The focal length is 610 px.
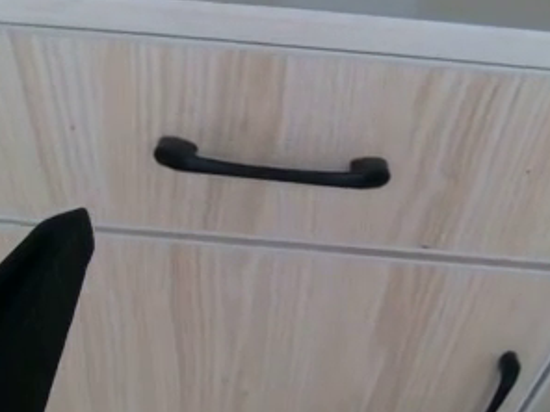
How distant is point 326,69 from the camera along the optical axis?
325 millimetres

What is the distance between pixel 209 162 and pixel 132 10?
3.39 inches

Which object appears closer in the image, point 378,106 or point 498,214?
point 378,106

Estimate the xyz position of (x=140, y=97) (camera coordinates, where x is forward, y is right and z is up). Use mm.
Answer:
(341, -71, 58)

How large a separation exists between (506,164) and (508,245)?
65 mm

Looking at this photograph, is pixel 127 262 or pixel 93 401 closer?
pixel 127 262

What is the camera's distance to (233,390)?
50.6cm

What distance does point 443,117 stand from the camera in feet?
1.111

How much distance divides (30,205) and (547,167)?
12.30 inches

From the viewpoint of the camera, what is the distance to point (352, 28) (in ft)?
1.016

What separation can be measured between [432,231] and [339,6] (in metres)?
0.153

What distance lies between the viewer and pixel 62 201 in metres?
0.388

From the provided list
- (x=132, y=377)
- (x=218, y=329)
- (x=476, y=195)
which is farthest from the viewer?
(x=132, y=377)

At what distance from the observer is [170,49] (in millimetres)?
323

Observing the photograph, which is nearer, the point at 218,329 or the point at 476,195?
the point at 476,195

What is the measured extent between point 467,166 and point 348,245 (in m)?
0.091

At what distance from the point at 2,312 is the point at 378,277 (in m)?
0.340

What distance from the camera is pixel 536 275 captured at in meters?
0.409

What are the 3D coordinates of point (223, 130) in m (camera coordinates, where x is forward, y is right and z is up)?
(0.350, -0.027, 0.041)

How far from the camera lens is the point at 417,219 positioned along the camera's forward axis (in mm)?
384

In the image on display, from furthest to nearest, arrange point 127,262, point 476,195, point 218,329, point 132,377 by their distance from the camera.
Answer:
point 132,377, point 218,329, point 127,262, point 476,195

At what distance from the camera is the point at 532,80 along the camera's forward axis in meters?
0.323

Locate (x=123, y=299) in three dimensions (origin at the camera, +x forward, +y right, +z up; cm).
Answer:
(44.1, -10.7, -6.8)
